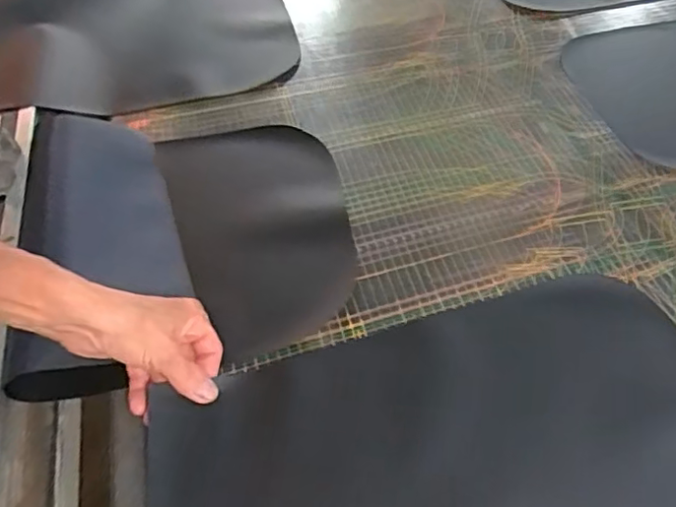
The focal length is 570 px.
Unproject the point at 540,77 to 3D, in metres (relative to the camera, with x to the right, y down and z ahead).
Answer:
(0.289, -0.251, 0.761)

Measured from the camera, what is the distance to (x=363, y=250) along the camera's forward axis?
606mm

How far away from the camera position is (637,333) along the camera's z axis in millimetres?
477

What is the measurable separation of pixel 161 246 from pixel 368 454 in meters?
0.31

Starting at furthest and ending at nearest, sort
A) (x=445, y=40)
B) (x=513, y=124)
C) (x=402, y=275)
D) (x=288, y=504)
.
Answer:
(x=445, y=40)
(x=513, y=124)
(x=402, y=275)
(x=288, y=504)

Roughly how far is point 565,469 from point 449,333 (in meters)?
0.16

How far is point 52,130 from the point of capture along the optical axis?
716mm

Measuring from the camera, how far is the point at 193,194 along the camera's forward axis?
68.8 cm

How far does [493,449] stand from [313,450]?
6.33 inches

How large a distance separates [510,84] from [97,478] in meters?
0.65

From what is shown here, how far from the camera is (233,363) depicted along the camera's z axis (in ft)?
1.77

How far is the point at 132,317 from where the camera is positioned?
47.6 centimetres

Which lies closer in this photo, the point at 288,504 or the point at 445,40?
the point at 288,504

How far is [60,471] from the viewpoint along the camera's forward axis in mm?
521

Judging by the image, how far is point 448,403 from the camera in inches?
20.44

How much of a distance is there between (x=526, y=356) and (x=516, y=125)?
1.080ft

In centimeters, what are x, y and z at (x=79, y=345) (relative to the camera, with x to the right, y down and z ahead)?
(-18.9, 6.9, 48.1)

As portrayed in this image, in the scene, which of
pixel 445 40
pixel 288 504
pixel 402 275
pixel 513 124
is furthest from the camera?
pixel 445 40

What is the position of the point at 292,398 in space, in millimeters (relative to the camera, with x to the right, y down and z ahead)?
(-36, 130, 533)

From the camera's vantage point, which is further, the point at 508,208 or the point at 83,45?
the point at 83,45

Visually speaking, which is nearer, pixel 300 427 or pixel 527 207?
pixel 300 427

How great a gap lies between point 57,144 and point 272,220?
0.26 metres

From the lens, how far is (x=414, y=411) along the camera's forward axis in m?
0.52
